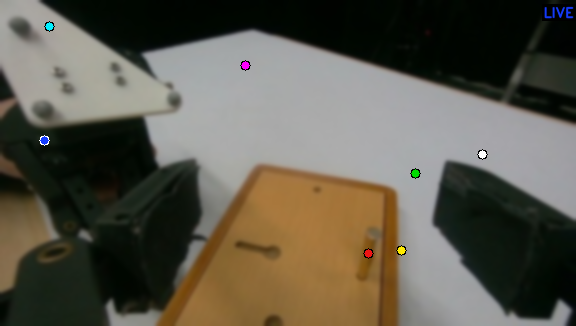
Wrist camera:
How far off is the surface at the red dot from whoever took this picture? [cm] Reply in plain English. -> That's 16.1 cm.
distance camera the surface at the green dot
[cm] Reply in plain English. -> I'd estimate 28.6 cm.
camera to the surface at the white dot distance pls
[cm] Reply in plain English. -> Estimated at 31.2 cm.
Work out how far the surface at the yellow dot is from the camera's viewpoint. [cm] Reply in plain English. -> The camera is 21.5 cm from the surface at the yellow dot.
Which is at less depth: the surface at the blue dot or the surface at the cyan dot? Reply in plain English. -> That's the surface at the cyan dot.
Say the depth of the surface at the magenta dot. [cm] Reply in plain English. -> Somewhere near 52.1 cm.
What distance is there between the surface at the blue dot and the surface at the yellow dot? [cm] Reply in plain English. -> Best guess: 23.1 cm.
